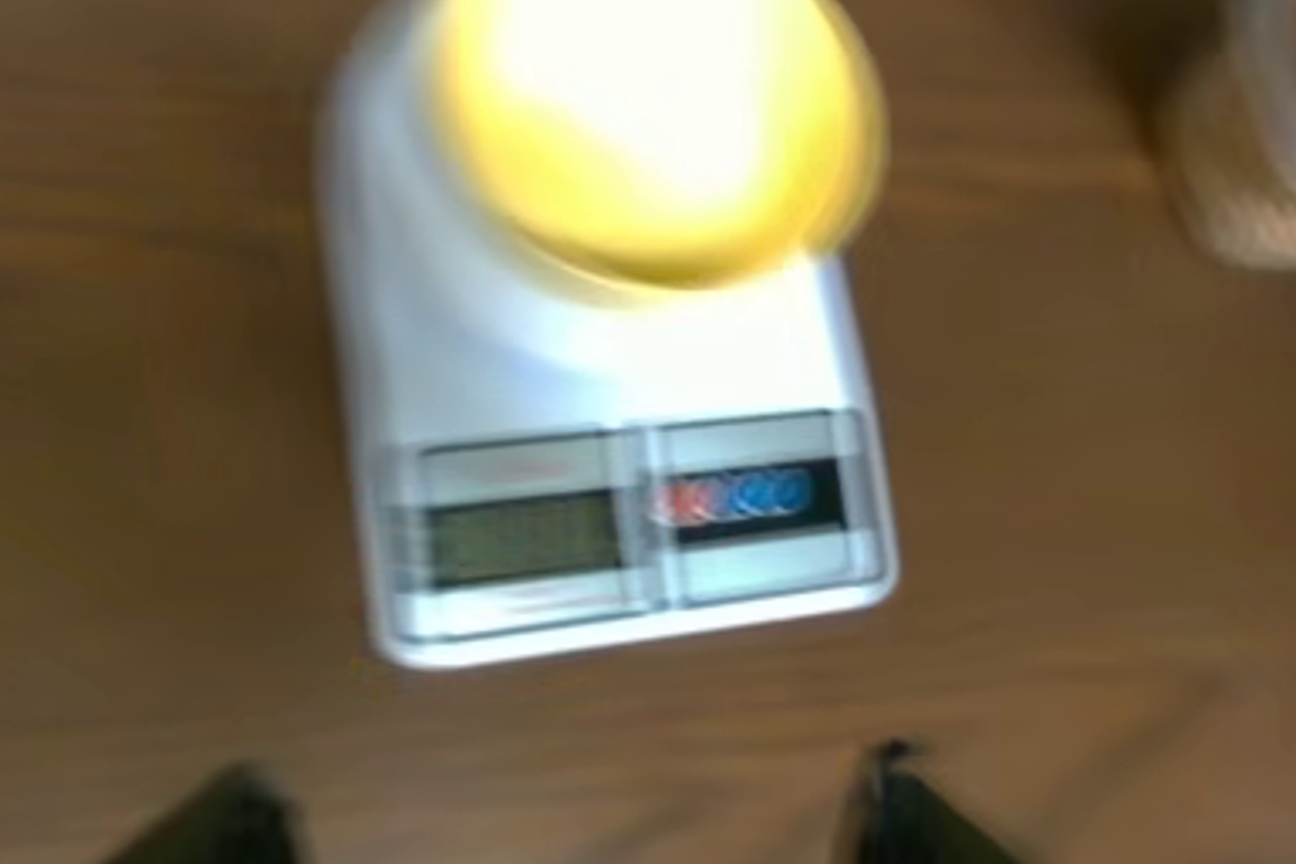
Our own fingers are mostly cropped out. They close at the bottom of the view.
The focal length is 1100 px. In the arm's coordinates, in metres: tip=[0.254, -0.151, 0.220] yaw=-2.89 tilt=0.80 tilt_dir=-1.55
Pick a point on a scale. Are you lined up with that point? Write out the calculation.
Scale: at (615, 457)
Going straight down, the gripper lands at: (377, 809)
Offset right in the image ≈ 0.062 m
Offset up in the image ≈ 0.101 m
Image right, in the arm's axes = (cos(yaw), sin(yaw)) = (cos(-2.89), sin(-2.89)) = (-0.969, -0.249)
Image up, in the arm's axes = (-sin(yaw), cos(yaw)) = (0.249, -0.969)
Move = offset right × image right + offset up × image up = 0.062 × (-0.969, -0.249) + 0.101 × (0.249, -0.969) = (-0.035, -0.113) m
Target = tip + move = (0.254, -0.151) + (-0.035, -0.113) = (0.219, -0.264) m
Length of the move = √((-0.035)² + (-0.113)²) = 0.118 m
Lined up (within 0.02 m)? 0.118 ≥ 0.02, so no
